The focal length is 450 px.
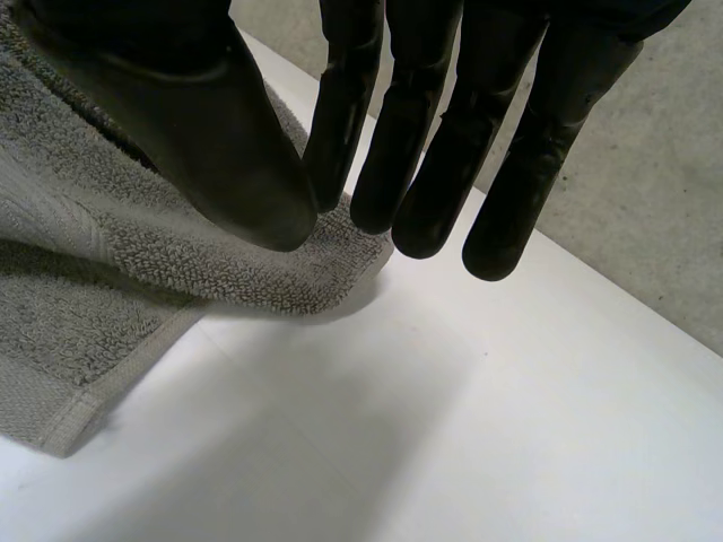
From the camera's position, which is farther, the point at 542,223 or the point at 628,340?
the point at 542,223

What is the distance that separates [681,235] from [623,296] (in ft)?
0.331

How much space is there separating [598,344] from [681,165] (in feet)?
0.864

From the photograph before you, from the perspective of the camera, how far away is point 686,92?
20.07 inches

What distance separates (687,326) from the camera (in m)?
0.560

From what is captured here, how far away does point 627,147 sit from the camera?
55.2 centimetres

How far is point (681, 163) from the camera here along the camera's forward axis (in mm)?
527

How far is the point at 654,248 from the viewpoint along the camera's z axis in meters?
0.561

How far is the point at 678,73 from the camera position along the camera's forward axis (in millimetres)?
510

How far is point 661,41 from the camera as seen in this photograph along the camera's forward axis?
0.512 meters

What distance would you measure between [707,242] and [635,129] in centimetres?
16.1

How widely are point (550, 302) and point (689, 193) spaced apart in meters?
0.239

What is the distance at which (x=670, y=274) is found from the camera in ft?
1.831

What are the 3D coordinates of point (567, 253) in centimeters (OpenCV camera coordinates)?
(28.1, -1.8, 59.2)

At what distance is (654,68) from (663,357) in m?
0.336

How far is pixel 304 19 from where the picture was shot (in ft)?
2.485

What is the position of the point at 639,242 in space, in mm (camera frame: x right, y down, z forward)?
(363, -32, 567)

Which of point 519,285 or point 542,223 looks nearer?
point 519,285

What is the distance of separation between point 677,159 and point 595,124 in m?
0.102

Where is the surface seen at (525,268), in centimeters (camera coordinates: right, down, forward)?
(19.3, 0.1, 50.9)
